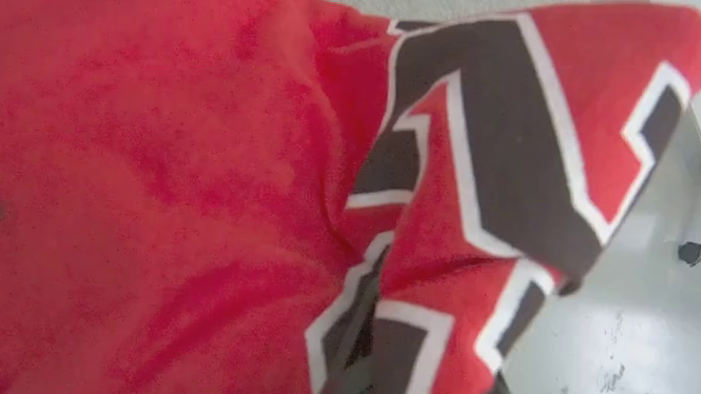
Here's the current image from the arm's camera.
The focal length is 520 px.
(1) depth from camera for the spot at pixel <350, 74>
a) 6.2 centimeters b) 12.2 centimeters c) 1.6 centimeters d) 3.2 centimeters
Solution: b)
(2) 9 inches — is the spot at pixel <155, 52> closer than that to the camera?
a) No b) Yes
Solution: b)
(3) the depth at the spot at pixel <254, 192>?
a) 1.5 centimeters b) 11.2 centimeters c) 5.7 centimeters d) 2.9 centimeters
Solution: b)
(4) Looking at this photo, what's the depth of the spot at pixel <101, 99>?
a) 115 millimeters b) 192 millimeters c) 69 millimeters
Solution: a)
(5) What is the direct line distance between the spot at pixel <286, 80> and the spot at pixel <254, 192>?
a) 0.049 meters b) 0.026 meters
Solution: b)
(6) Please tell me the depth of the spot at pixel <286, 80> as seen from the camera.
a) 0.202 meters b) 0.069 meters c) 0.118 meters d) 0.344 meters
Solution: c)
